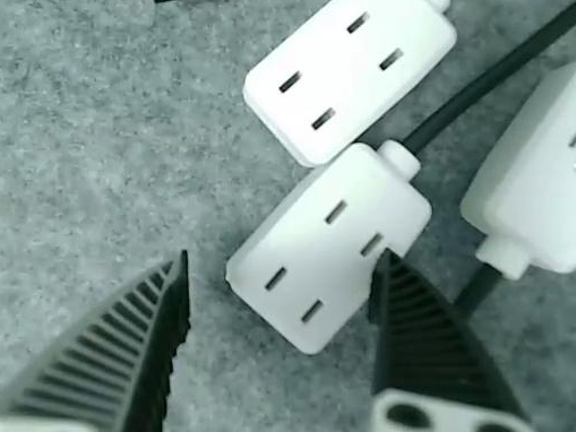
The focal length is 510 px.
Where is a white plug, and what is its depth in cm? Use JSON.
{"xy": [340, 71], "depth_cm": 12.4}
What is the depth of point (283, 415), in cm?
14.2
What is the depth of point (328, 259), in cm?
12.4
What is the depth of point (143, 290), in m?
0.108
